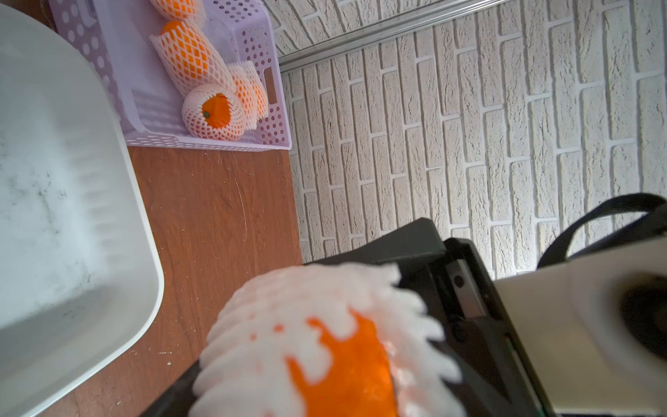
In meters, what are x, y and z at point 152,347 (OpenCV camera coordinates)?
(-0.209, 0.147, 0.279)

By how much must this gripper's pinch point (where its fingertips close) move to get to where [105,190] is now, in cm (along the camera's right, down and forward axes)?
(-21.0, -7.2, 12.5)

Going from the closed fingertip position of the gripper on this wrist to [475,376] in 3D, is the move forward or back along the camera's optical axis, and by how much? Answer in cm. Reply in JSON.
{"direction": "back", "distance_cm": 2.3}

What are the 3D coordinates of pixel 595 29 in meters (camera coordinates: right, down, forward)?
(0.559, -0.365, 0.492)

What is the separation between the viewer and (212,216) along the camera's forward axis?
386 millimetres

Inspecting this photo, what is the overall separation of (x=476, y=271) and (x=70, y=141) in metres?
0.339

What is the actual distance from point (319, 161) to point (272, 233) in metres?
0.269

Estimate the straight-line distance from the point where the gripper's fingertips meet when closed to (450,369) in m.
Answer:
0.047

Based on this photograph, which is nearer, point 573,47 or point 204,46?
point 204,46

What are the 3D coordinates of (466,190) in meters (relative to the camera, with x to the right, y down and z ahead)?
(0.351, -0.058, 0.595)

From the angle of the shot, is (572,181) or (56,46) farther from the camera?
(572,181)

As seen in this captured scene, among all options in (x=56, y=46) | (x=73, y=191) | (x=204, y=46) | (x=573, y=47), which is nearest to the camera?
(x=56, y=46)

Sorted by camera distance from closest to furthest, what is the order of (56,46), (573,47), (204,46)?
(56,46)
(204,46)
(573,47)

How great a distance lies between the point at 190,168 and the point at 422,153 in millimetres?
533

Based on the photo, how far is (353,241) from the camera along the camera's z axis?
2.299 ft

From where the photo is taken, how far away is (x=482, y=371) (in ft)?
0.311

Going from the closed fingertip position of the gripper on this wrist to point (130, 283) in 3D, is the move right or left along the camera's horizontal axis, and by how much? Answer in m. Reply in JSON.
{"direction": "left", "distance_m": 0.199}

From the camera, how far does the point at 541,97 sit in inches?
20.84

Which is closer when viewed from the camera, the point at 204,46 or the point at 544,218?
the point at 204,46

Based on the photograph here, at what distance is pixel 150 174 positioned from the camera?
296mm

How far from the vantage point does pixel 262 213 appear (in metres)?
0.517

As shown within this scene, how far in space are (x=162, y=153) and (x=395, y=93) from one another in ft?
1.810

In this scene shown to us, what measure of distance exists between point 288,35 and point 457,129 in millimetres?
487

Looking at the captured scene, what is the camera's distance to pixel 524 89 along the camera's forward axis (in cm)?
53.7

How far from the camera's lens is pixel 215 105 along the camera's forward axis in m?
0.318

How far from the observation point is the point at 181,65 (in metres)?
0.317

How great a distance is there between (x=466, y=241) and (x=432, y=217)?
0.539 metres
